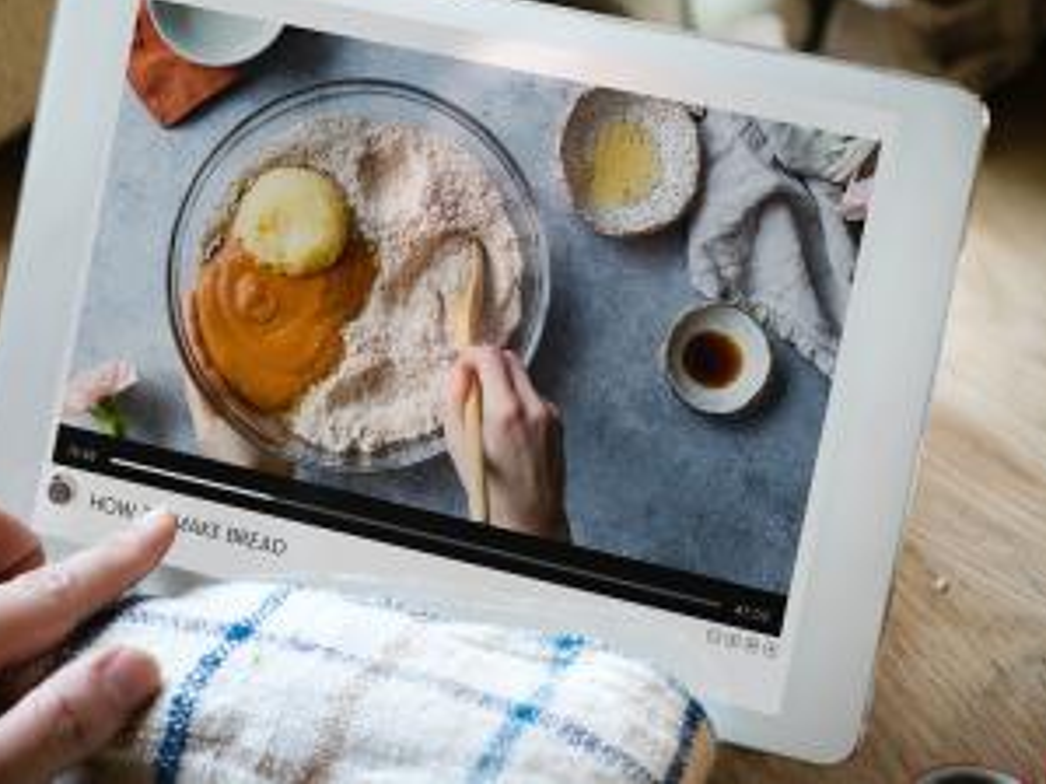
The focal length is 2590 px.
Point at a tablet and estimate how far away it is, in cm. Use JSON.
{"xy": [519, 239], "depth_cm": 74.6}
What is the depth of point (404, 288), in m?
0.747
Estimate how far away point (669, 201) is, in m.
0.738
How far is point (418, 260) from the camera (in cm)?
74.8
